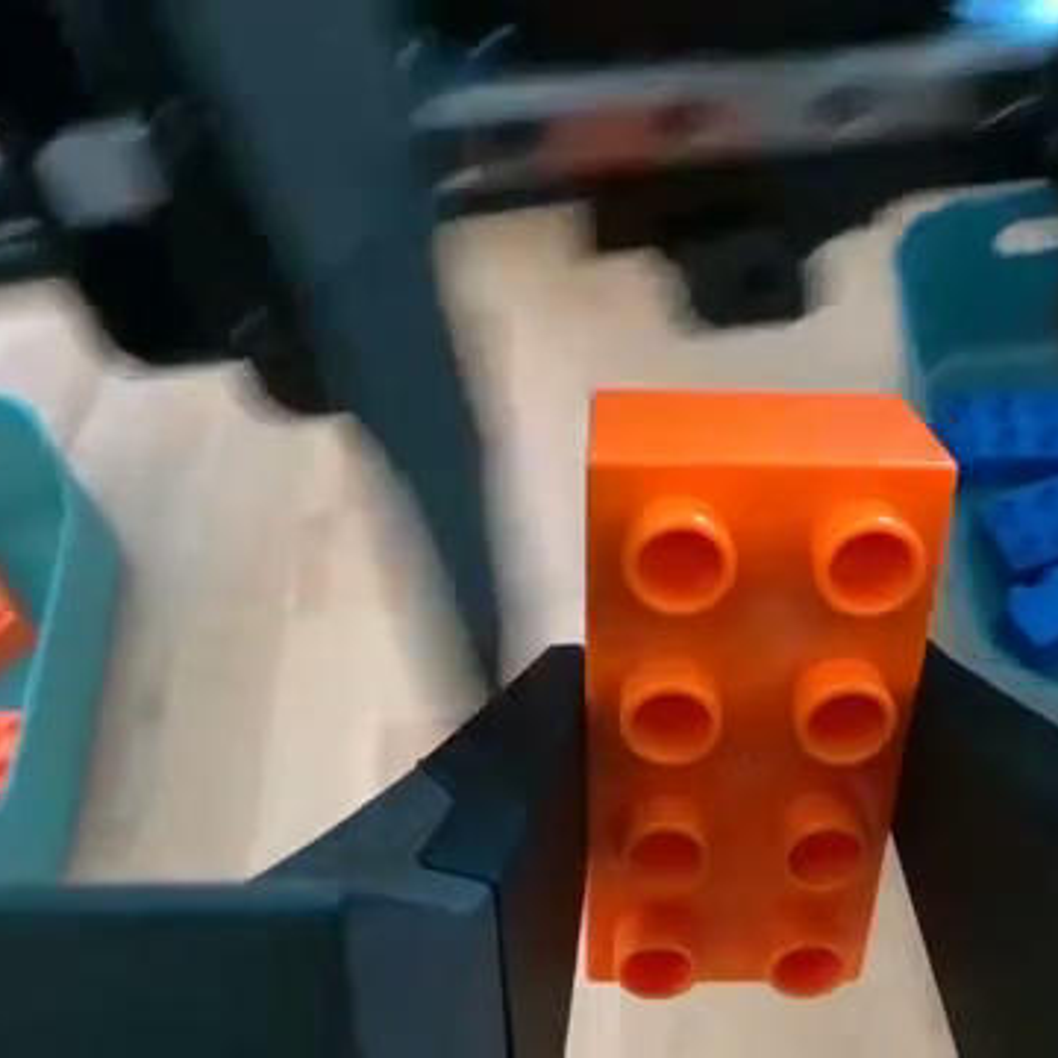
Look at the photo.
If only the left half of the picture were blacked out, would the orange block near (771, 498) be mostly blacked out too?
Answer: No.
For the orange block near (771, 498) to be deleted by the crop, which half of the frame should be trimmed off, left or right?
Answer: Right.
